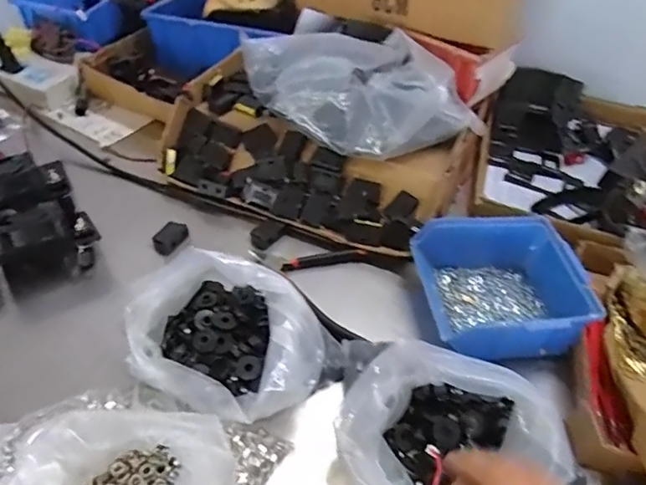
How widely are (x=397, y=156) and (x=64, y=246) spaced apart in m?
0.347

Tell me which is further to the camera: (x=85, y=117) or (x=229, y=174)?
(x=85, y=117)

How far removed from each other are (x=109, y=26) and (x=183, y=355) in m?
0.627

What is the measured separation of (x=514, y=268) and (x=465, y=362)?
7.77 inches

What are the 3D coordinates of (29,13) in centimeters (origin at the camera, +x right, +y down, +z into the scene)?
(-45.4, -35.4, 79.2)

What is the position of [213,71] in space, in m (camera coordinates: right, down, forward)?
(-0.131, -0.205, 0.611)

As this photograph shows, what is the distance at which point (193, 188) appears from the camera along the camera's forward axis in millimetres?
554

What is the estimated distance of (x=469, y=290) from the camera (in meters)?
0.502

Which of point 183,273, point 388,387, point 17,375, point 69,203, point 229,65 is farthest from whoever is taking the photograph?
point 229,65

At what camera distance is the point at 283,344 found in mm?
378

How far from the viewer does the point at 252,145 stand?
0.580 metres

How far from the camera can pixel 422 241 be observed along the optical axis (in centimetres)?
49.4

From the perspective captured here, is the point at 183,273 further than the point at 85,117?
No

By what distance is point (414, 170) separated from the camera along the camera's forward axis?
55.1 cm

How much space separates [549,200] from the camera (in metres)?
0.600

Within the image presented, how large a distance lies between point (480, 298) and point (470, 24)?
0.351 metres

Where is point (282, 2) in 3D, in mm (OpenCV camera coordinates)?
(-59, -352, 748)

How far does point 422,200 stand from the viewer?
1.791ft

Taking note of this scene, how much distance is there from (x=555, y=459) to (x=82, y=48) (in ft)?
2.563

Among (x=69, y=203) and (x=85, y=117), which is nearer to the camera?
(x=69, y=203)

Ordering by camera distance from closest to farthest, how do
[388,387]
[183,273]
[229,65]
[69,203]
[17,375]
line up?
[388,387], [183,273], [17,375], [69,203], [229,65]

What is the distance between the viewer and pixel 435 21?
0.645m

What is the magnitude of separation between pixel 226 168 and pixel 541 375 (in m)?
0.387
